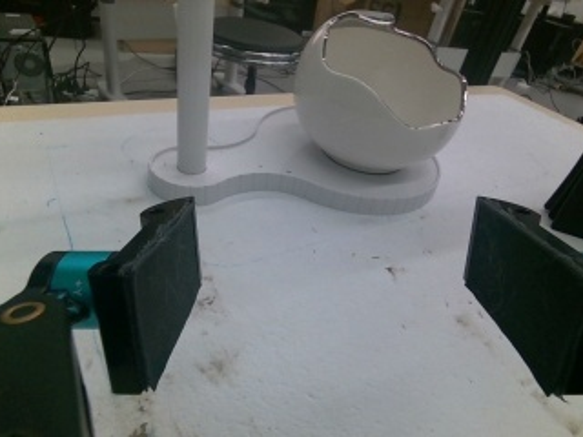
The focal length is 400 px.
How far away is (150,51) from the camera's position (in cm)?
235.1

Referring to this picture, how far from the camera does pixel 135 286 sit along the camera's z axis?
7.0cm

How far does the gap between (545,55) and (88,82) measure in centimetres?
368.8

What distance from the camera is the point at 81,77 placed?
1840mm

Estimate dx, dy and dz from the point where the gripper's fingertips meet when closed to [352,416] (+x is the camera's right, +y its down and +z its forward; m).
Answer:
(0.015, 0.080, 0.059)

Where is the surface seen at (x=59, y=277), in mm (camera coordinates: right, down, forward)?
(-45, 11, 77)

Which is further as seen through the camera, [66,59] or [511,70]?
[511,70]

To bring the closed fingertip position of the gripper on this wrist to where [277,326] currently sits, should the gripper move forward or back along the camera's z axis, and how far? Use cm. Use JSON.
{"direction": "forward", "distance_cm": 9.0}

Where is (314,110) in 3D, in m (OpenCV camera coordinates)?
(0.017, -0.079, 0.287)

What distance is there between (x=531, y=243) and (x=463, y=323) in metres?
0.17

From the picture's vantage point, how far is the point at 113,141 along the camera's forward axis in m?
0.32

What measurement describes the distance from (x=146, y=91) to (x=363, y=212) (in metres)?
1.94

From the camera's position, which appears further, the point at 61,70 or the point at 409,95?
the point at 61,70

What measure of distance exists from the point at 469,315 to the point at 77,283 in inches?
8.65

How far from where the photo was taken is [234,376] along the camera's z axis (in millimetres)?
179

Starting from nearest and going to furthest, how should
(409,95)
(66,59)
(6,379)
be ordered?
(6,379), (409,95), (66,59)

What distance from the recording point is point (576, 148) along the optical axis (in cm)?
50.3

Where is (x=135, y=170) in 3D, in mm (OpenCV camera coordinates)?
(-114, -35, 292)

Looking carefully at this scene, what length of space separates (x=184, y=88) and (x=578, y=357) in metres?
0.23

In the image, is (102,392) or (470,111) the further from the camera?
(470,111)

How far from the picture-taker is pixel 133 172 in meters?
0.29

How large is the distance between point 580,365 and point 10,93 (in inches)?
63.08

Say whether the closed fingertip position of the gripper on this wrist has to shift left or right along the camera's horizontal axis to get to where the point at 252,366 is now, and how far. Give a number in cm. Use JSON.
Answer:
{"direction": "left", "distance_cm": 3.0}

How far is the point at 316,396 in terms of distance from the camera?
0.583 feet

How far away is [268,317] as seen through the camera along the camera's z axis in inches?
8.17

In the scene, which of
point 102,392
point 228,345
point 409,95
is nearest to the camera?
point 102,392

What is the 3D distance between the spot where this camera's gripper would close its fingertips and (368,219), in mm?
187
